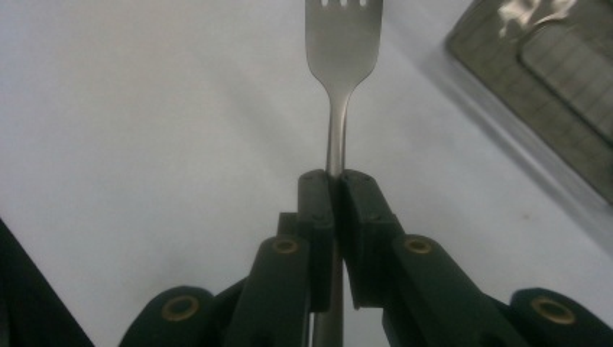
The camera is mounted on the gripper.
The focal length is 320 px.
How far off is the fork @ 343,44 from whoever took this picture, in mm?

Roughly 90mm.

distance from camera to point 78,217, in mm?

Roughly 174mm.

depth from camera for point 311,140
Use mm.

Roughly 185mm.

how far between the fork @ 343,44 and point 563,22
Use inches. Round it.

Roughly 4in.

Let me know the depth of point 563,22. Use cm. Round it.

Roughly 13cm.

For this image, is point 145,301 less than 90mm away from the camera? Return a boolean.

False

